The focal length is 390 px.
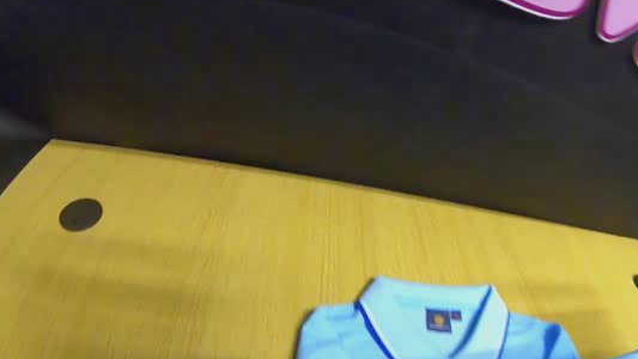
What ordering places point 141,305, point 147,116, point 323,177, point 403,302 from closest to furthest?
1. point 141,305
2. point 403,302
3. point 147,116
4. point 323,177

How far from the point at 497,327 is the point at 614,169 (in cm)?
30.3

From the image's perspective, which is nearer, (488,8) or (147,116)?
(488,8)

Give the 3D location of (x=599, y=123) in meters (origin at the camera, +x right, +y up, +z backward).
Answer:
(0.316, 0.088, -0.355)

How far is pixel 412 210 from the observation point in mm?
518

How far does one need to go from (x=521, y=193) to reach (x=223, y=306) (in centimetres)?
42.3

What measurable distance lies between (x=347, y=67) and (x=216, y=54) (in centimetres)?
12.7

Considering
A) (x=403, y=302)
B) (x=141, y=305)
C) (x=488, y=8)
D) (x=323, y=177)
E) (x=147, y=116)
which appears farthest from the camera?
(x=323, y=177)

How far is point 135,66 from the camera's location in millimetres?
353

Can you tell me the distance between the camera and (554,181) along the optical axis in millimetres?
452

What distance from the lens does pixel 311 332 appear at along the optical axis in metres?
0.322

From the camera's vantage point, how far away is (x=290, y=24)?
31.3 cm

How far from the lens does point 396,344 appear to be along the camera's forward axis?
1.054 ft

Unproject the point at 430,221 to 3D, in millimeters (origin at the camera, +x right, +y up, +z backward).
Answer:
(151, -65, -501)

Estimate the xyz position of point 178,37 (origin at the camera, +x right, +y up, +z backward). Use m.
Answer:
(-0.139, 0.153, -0.325)

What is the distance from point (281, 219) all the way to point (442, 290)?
0.684ft

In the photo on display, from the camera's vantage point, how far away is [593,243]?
536 millimetres

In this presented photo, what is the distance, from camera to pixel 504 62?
1.048ft

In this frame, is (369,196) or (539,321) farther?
(369,196)

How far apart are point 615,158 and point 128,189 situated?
24.88 inches

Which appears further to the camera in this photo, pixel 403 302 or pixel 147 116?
pixel 147 116

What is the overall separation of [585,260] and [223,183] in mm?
565

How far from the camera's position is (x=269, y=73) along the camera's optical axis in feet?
1.187
